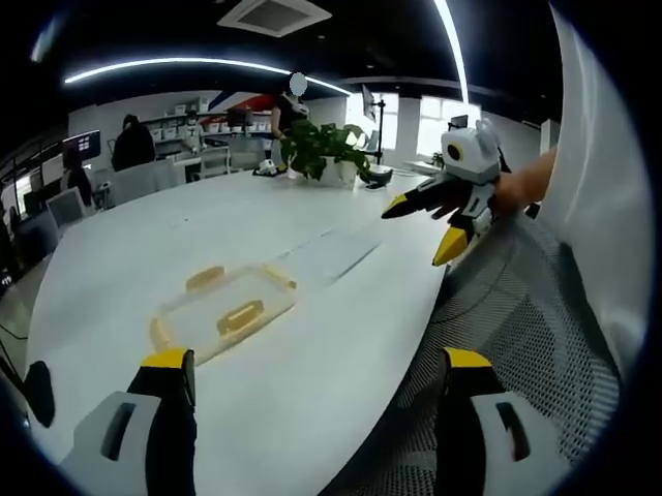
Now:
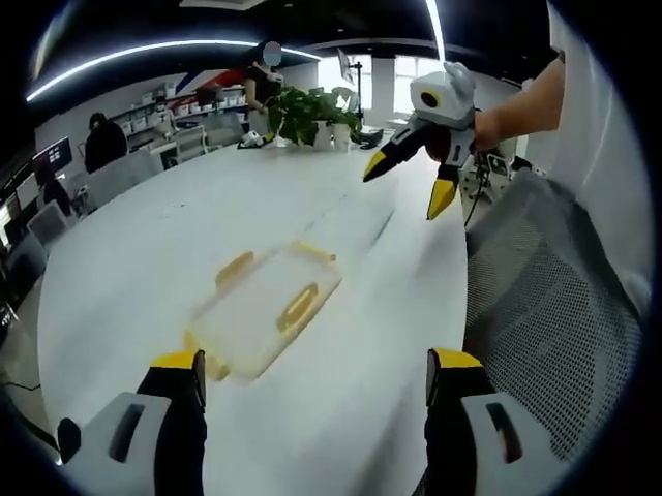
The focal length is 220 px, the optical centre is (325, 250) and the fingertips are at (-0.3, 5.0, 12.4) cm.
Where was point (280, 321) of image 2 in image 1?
[221, 325]
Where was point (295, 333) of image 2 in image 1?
[236, 339]
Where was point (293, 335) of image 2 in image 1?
[234, 340]
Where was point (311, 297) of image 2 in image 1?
[255, 312]
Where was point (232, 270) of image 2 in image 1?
[205, 279]
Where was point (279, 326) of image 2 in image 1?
[220, 328]
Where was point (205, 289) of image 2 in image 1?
[181, 291]
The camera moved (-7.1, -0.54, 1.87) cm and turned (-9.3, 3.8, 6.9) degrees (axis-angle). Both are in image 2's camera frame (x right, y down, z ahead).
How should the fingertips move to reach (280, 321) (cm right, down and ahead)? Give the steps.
Match in image 1: (221, 325)
Lens distortion: too large to triangulate
Depth by eye ≈ 18.2 cm
Right of the camera ≈ -3.9 cm
Down from the camera ≈ 6.3 cm
Offset = (right, down, depth) − fingertips = (-3.9, 6.3, 18.2) − (-0.3, 5.0, 12.4) = (-3.6, 1.3, 5.8) cm
Would the fingertips close on that exact spot? no
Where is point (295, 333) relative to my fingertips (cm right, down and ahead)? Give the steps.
Match in image 1: (236, 339)
Lens distortion: too large to triangulate
Depth by eye ≈ 19.6 cm
Right of the camera ≈ -2.9 cm
Down from the camera ≈ 7.9 cm
Offset = (right, down, depth) − fingertips = (-2.9, 7.9, 19.6) − (-0.3, 5.0, 12.4) = (-2.6, 2.9, 7.2) cm
Would the fingertips close on that exact spot? no
